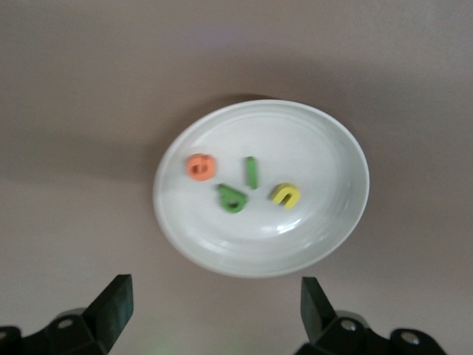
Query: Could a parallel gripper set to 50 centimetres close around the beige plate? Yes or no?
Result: yes
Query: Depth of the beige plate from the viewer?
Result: 29.2 centimetres
